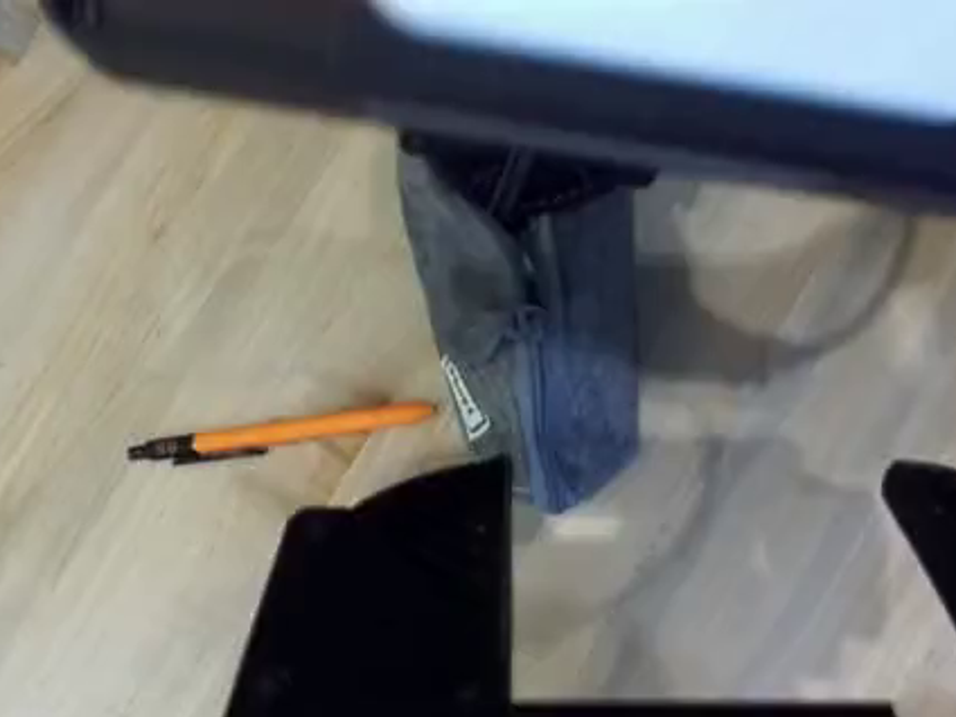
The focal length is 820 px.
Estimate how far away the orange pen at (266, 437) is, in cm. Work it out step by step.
Actual size ~ 14.6 cm
Edge pixels: (130, 458), (433, 413)
Size in pixels = sqrt((433 - 130)**2 + (458 - 413)**2) = 306 px
Depth = focal length * actual size / size in pixels = 820 * 14.6 / 306 = 39.1 cm
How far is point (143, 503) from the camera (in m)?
0.391
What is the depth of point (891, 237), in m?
0.382
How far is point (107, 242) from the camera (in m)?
0.409
